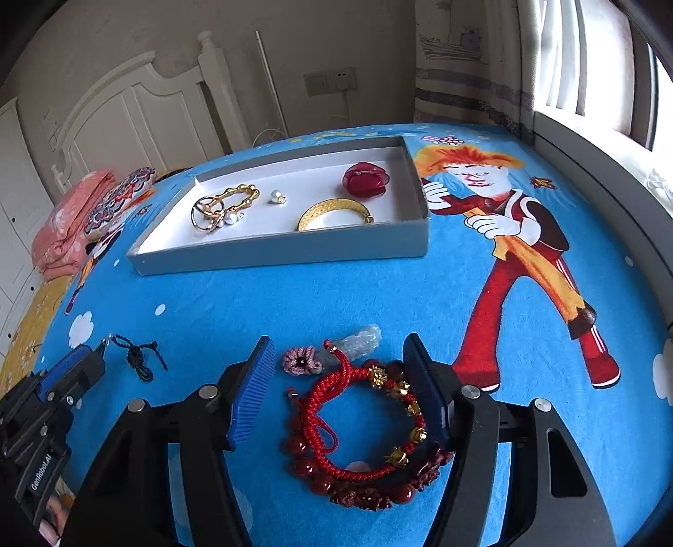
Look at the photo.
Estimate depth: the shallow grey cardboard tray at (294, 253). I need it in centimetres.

18.2 cm

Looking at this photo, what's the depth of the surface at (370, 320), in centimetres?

15.1 cm

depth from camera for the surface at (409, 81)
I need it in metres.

0.675 m

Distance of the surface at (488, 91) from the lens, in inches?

15.9 in

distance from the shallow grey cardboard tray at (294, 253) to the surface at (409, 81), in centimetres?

86.3 cm

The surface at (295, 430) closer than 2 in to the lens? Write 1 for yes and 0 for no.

0

